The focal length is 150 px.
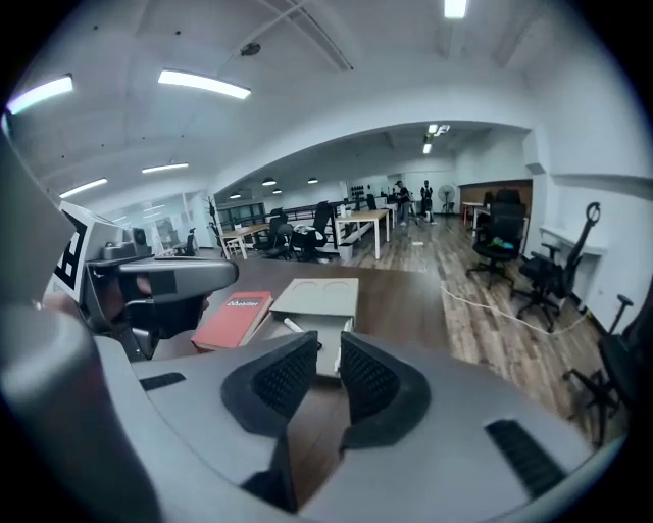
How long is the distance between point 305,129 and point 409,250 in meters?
2.866

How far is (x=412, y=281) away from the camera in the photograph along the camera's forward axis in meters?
0.507

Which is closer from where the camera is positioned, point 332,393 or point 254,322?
point 332,393

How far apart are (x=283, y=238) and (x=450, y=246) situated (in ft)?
10.206

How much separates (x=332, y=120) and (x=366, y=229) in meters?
2.869

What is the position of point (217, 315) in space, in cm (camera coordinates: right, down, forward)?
(-34.5, 17.3, 40.3)

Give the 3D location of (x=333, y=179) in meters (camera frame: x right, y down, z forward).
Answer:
(0.151, -2.812, 5.048)

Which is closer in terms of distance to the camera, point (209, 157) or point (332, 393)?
point (332, 393)

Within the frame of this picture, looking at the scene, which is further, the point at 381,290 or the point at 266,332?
the point at 381,290

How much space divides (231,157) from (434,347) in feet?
16.739

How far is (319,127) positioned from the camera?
6.884 ft

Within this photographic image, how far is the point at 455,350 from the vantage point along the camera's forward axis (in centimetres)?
83.5

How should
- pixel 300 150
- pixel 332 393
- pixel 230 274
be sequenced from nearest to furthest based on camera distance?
1. pixel 230 274
2. pixel 332 393
3. pixel 300 150

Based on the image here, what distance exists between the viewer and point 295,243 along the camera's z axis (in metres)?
2.476

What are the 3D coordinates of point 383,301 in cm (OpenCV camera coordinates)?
(16.3, 12.7, 43.9)

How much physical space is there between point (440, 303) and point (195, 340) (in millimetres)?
682

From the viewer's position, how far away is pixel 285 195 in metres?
5.239

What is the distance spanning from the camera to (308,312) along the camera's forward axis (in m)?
0.373

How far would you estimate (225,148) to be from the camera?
3.250 m

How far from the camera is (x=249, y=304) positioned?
0.447 meters

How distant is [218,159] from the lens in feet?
11.631

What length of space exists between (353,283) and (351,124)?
2555 mm

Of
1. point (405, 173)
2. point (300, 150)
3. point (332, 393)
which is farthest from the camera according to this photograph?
point (405, 173)
